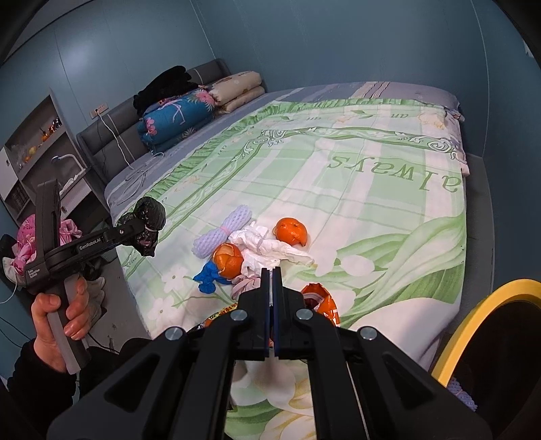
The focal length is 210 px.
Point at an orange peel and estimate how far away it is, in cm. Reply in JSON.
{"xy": [230, 259], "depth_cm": 31.3}
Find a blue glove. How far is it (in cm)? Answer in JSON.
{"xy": [208, 276], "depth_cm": 34.6}
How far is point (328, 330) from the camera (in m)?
0.07
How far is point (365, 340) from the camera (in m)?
0.07
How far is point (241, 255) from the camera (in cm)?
32.6
